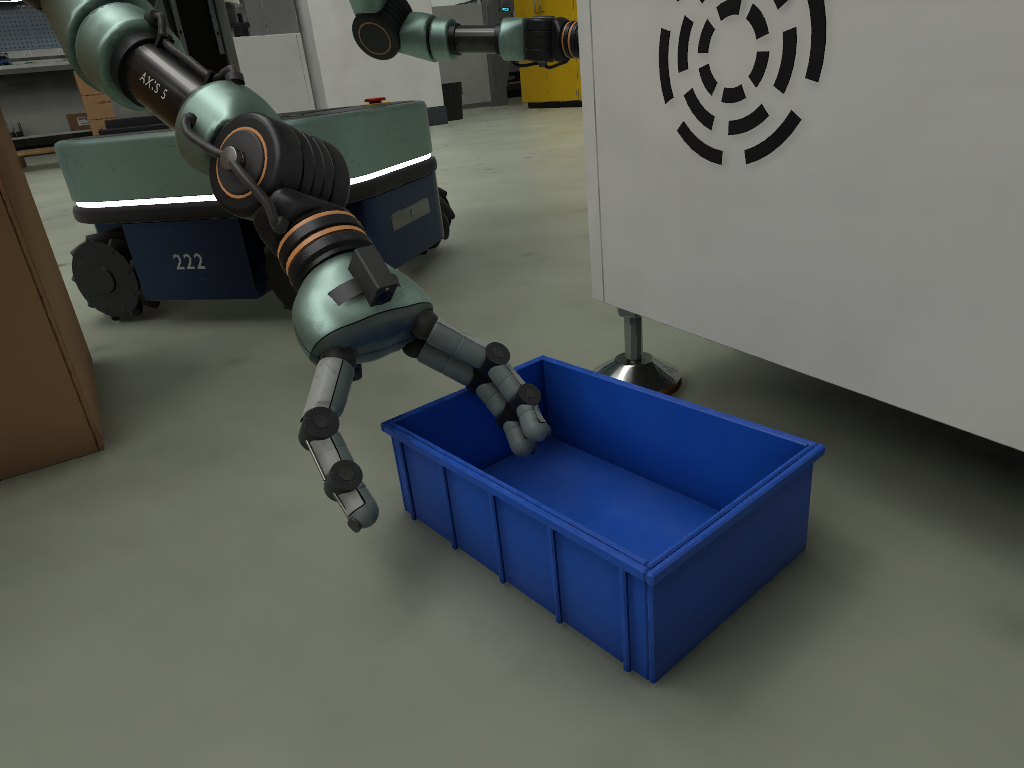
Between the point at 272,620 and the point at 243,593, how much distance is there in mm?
37

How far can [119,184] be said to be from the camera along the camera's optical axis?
35.75 inches

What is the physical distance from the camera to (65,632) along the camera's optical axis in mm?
408

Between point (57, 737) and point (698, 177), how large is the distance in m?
0.477

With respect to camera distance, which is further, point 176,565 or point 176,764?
point 176,565

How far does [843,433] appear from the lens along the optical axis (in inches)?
20.76

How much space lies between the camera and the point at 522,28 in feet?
4.124

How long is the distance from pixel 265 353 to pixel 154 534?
0.364 meters

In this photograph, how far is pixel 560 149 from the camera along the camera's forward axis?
2645 mm

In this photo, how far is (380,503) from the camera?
50.2 cm

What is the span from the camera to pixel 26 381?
1.904 ft

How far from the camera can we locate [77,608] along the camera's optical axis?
427 mm

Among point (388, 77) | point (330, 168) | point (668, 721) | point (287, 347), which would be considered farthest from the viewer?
point (388, 77)

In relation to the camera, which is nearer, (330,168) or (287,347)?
(330,168)

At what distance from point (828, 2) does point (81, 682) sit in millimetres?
521

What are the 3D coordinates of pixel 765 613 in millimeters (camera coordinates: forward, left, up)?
(367, -133, -120)

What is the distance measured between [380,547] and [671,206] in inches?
12.05

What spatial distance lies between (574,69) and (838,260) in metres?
5.413

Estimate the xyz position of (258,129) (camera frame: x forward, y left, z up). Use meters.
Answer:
(0.448, 0.162, 0.163)

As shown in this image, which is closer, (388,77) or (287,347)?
(287,347)

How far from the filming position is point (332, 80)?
464.6 centimetres

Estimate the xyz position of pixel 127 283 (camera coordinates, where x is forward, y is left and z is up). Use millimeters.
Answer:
(985, 541, 141)

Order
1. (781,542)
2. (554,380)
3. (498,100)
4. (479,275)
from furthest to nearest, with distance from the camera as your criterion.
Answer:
(498,100)
(479,275)
(554,380)
(781,542)
